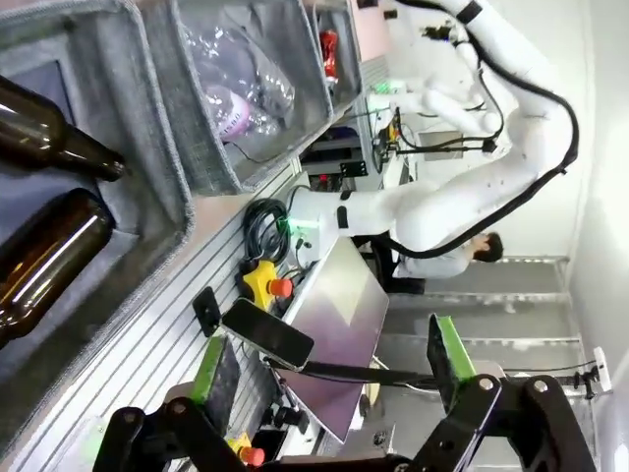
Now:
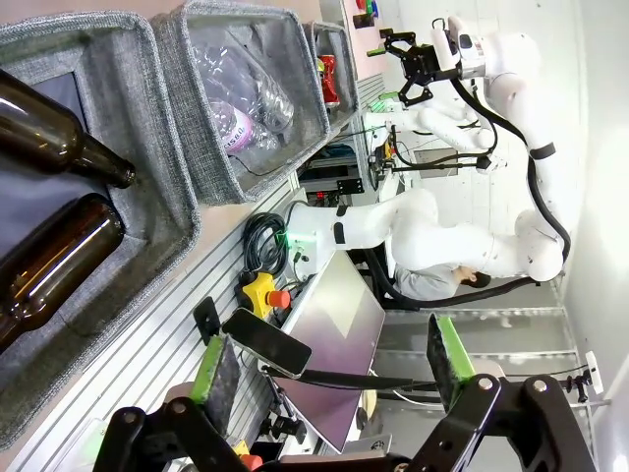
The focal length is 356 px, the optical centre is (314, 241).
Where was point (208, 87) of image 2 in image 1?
[203, 71]
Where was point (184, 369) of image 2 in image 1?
[184, 360]
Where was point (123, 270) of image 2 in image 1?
[114, 268]
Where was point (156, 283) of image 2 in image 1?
[148, 284]
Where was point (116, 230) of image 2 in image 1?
[104, 227]
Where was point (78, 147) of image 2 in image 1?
[61, 140]
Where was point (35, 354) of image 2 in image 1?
[25, 360]
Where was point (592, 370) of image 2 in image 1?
[600, 367]
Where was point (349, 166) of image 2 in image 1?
[352, 148]
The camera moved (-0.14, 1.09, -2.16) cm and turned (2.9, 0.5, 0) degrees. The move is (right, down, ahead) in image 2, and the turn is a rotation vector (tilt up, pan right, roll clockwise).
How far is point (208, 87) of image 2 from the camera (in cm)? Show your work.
Match in image 1: (203, 71)
Lens distortion: too large to triangulate
Depth by eye: about 43.4 cm
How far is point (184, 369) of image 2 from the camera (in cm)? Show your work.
Match in image 1: (184, 360)
Lens distortion: too large to triangulate
Depth by eye: about 58.6 cm
